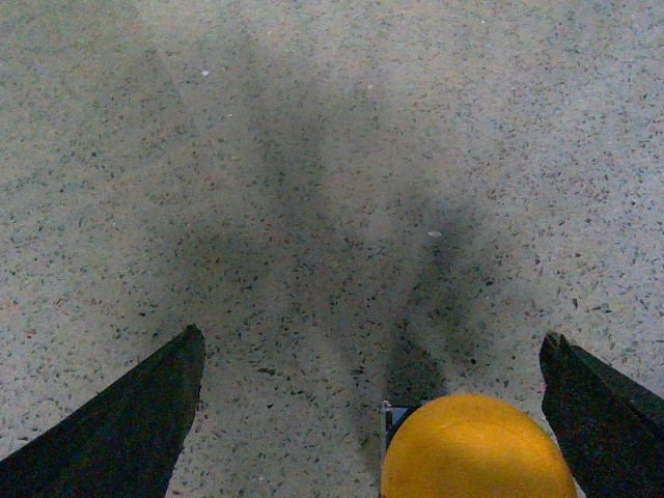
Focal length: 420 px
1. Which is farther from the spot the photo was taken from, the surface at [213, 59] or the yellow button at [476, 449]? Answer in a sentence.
Of the surface at [213, 59] and the yellow button at [476, 449], the one sitting further away is the surface at [213, 59].
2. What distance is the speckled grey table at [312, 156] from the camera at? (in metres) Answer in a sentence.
The distance from the camera to the speckled grey table at [312, 156] is 0.199 m.
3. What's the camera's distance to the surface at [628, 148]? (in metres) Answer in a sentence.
Relative to the camera, the surface at [628, 148] sits at a depth of 0.190 m.
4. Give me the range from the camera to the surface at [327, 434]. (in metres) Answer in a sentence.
From the lens, the surface at [327, 434] is about 0.140 m away.
